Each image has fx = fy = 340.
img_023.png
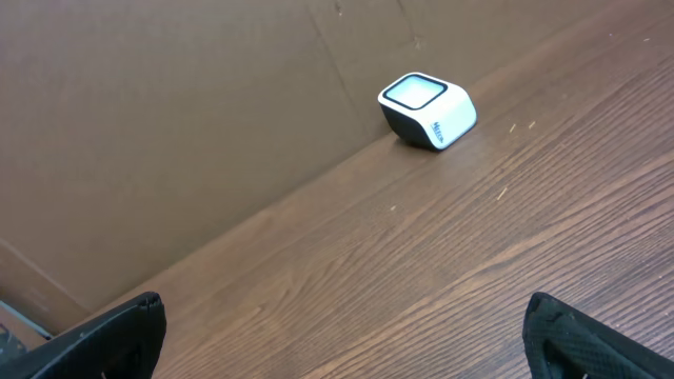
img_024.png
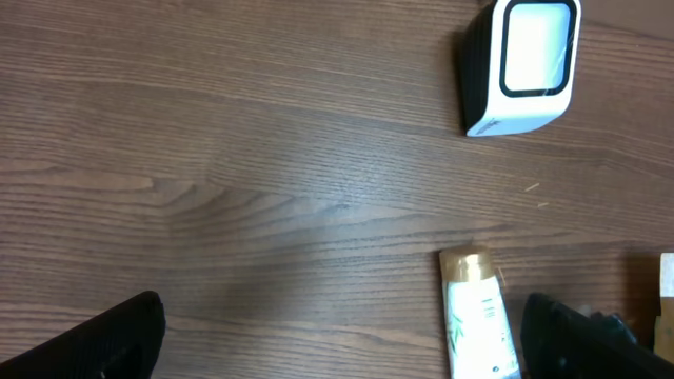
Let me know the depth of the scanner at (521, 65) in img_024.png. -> about 30.8 cm
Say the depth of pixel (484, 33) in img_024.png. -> about 31.2 cm
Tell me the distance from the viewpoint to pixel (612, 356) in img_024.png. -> about 6.4 cm
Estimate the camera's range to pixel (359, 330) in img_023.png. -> about 30.9 cm
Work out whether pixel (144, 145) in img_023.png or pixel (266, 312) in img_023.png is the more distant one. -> pixel (144, 145) in img_023.png
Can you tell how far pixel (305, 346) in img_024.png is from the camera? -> about 33.0 cm
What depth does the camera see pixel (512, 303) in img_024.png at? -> about 36.7 cm
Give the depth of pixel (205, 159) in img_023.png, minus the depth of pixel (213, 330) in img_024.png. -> 27.3 cm
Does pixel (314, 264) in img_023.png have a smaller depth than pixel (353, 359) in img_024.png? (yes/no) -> no
